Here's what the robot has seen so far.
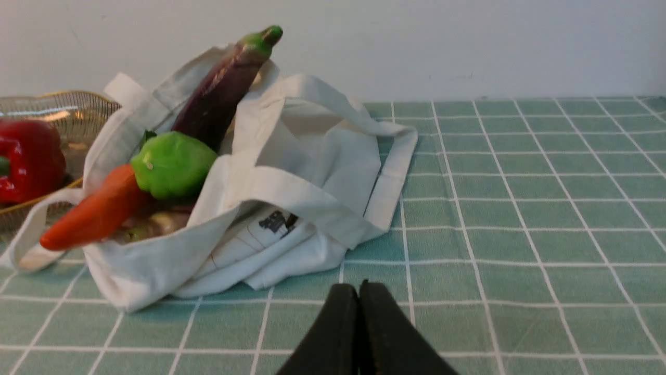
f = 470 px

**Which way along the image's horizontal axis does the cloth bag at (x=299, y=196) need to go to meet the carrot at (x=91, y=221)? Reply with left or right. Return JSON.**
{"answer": "left"}

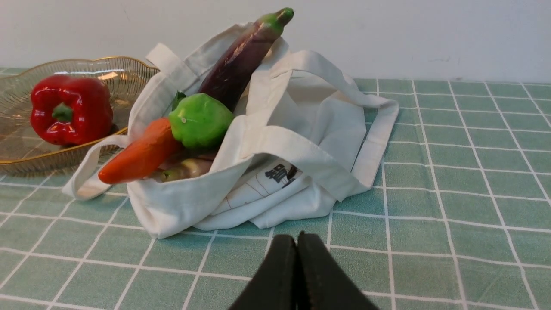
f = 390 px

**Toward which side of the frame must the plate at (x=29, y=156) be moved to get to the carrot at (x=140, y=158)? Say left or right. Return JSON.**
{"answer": "right"}

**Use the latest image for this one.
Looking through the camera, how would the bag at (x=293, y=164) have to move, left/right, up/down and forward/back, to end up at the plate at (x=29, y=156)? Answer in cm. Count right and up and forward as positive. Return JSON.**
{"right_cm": -25.6, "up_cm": 0.7, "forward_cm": 9.6}

